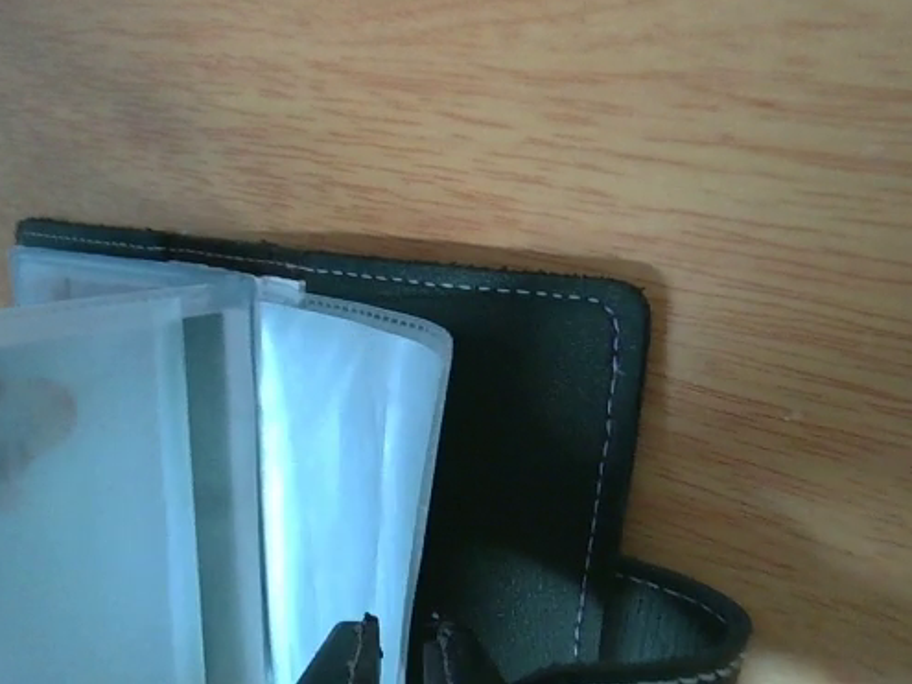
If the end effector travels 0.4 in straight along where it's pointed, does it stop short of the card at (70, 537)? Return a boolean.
True
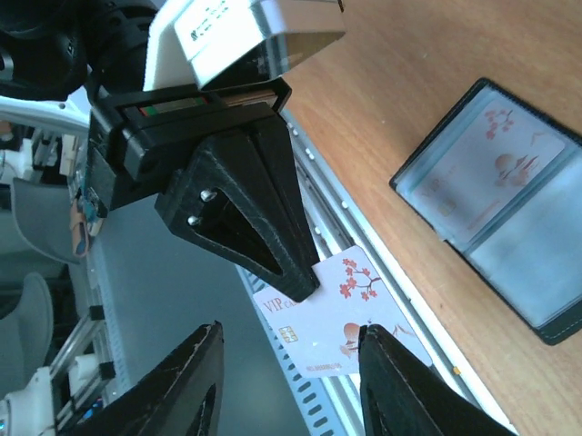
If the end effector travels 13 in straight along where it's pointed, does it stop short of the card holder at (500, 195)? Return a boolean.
False
